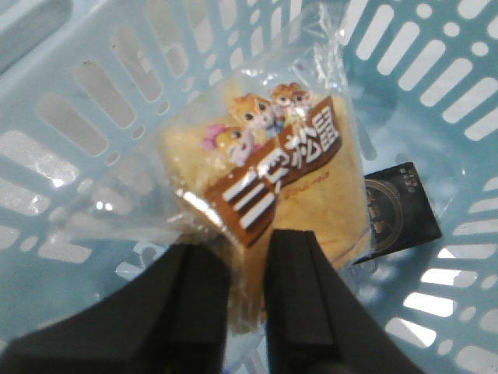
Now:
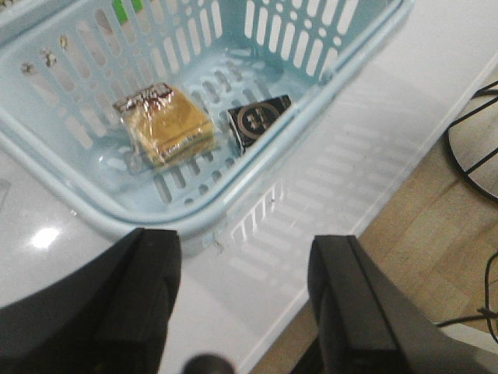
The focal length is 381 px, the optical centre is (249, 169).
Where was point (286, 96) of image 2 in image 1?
[411, 164]
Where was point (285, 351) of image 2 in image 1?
hidden
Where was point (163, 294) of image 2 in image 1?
on the gripper
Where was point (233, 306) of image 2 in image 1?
out of view
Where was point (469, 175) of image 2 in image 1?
out of view
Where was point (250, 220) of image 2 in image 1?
out of view
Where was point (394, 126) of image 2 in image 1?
out of view
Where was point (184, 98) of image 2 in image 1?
hidden
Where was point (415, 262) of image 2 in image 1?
hidden
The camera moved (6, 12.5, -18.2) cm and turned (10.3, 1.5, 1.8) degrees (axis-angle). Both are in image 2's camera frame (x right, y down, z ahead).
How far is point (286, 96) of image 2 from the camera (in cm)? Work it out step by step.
In image 1: (411, 164)
Lens distortion: small
Without the rotation = (411, 164) rotated by (-10.3, -1.5, -1.8) degrees = (402, 228)
Disparity in y = 228 - 96 = 132 px
Pixels from centre = 228 - 169 = 59 px
Depth = (focal length · move down - pixels from centre · move ahead) / disparity = (381 · 12.5 - 59 · (-18.2)) / 132 = (4762.5 - (-1073.8)) / 132 = 5836.3 / 132 = 44.2 cm
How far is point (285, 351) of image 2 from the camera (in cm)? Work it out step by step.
In image 1: hidden, so can't triangulate
Depth by eye ≈ 108.1 cm
